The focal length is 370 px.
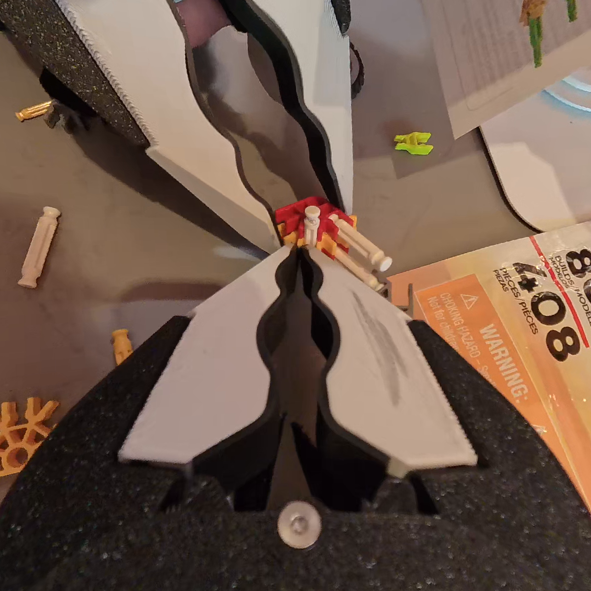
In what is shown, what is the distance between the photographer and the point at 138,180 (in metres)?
0.165

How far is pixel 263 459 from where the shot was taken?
7.4 cm

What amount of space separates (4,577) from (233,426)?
0.116ft

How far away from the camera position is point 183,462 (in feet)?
0.210

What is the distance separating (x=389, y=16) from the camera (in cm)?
21.6

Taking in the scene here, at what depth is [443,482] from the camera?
6.1 centimetres

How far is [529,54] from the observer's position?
4.83 inches

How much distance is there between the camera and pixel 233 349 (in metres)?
0.087

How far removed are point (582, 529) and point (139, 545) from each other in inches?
2.50

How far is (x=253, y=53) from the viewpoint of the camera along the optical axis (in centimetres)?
19.2

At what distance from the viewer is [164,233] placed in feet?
0.528

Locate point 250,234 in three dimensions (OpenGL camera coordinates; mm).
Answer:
(-17, 24, -142)

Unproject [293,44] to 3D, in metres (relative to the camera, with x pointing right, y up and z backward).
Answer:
(-0.001, 0.079, -0.115)

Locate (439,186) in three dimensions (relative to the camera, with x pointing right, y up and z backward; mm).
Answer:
(76, 58, -191)
